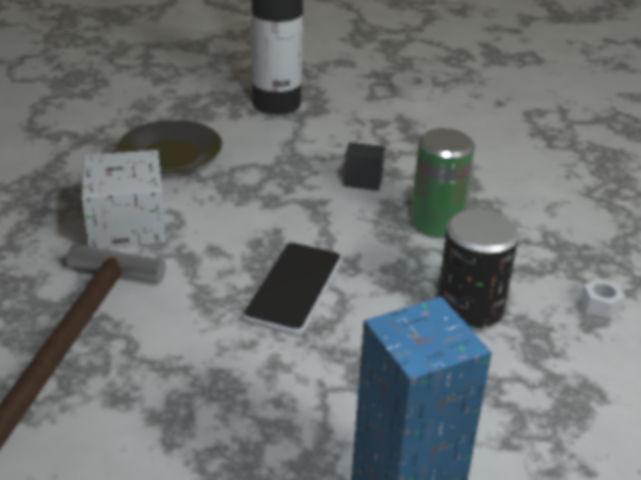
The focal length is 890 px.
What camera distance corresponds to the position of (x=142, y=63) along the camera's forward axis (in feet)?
4.827

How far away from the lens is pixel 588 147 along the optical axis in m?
1.287

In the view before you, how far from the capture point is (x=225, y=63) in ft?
4.860

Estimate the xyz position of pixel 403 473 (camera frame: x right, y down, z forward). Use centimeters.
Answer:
(6.2, 17.6, 68.2)

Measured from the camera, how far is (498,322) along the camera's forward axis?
965mm

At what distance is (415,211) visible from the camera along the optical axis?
1.088 m

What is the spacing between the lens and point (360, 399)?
2.338 feet

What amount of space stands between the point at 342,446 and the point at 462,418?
7.11 inches

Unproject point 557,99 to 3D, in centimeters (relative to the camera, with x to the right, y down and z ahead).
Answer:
(37.5, -22.4, 141.0)

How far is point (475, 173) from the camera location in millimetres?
1219

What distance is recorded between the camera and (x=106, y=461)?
0.800m

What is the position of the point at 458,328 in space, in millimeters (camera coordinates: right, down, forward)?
(102, 65, 664)

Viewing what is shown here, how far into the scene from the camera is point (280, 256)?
3.408ft
